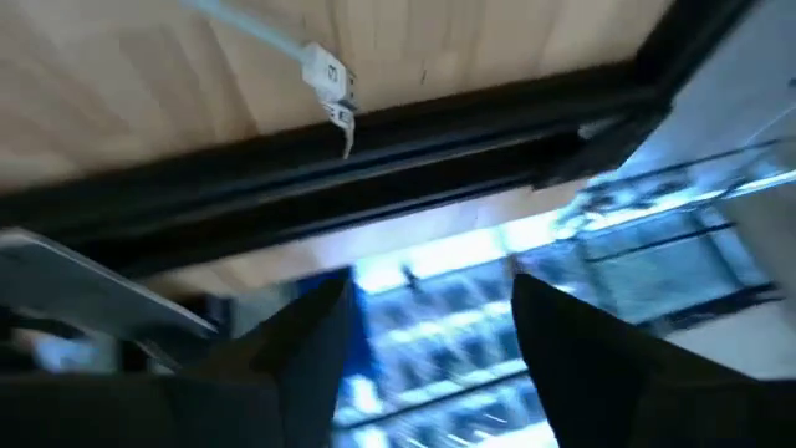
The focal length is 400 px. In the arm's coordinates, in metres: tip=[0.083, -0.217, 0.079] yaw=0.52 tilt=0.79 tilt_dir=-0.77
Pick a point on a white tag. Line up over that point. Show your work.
White tag: at (326, 72)
Where the gripper would land: (354, 46)
Gap right in the picture ≈ -0.013 m
Gap up in the picture ≈ -0.001 m
Picture right, in the arm's axes = (cos(yaw), sin(yaw)) = (cos(0.52), sin(0.52)) = (0.868, 0.497)
Picture up, in the arm's axes = (-sin(yaw), cos(yaw)) = (-0.497, 0.868)
Move = gap right × picture right + gap up × picture up = -0.013 × (0.868, 0.497) + (-0.001) × (-0.497, 0.868) = (-0.011, -0.007) m
Goal = tip + move = (0.083, -0.217) + (-0.011, -0.007) = (0.072, -0.224) m
Length of the move = √((-0.011)² + (-0.007)²) = 0.013 m
Lined up before the move (within 0.02 m)? 0.013 < 0.02, so yes
